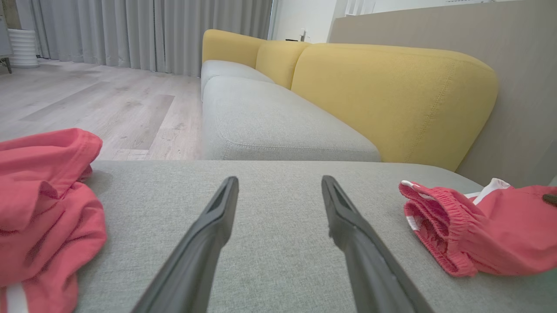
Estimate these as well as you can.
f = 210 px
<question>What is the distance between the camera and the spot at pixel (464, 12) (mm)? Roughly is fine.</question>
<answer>It's about 790 millimetres away.</answer>
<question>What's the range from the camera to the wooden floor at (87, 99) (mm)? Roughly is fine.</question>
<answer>Approximately 1505 millimetres.</answer>
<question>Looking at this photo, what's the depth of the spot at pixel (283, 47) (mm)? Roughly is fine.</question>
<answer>About 1721 millimetres.</answer>
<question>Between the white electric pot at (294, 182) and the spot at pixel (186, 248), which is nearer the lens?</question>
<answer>There isn't a white electric pot in this view.</answer>
